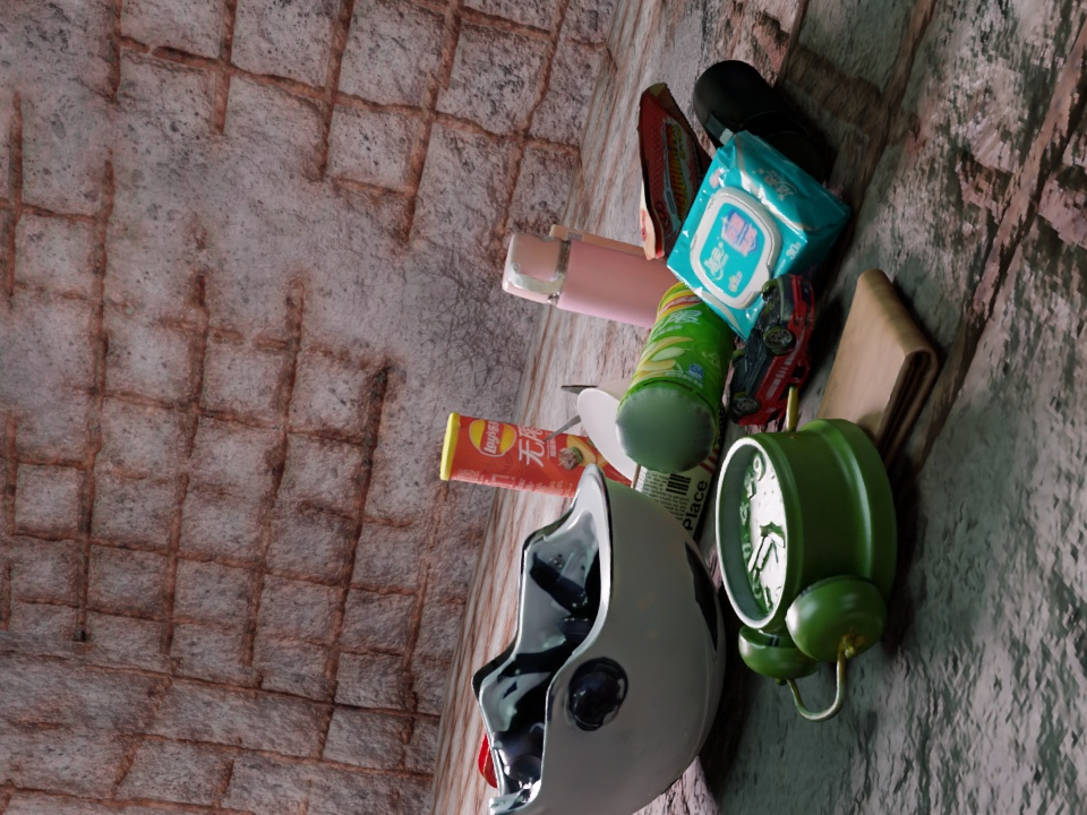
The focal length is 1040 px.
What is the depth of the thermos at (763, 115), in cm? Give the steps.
Opposite edges: (706, 68), (822, 182)
Real size across the view ≈ 12.9 cm
Size in the image = √((822 − 706)² + (182 − 68)²) = 163 px
Distance from the camera = focal length × real size / size in the image = 1040 × 12.9 / 163 = 82.3 cm
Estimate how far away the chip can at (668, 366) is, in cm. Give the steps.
Opposite edges: (712, 310), (648, 470)
Real size across the view ≈ 13.0 cm
Size in the image = √((712 − 648)² + (470 − 310)²) = 172 px
Distance from the camera = focal length × real size / size in the image = 1040 × 13.0 / 172 = 78.6 cm
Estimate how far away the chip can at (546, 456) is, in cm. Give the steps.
Opposite edges: (441, 455), (629, 481)
Real size across the view ≈ 20.0 cm
Size in the image = √((629 − 441)² + (481 − 455)²) = 190 px
Distance from the camera = focal length × real size / size in the image = 1040 × 20.0 / 190 = 109.5 cm
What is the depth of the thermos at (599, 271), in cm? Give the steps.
Opposite edges: (508, 243), (672, 286)
Real size across the view ≈ 15.8 cm
Size in the image = √((672 − 508)² + (286 − 243)²) = 170 px
Distance from the camera = focal length × real size / size in the image = 1040 × 15.8 / 170 = 96.7 cm
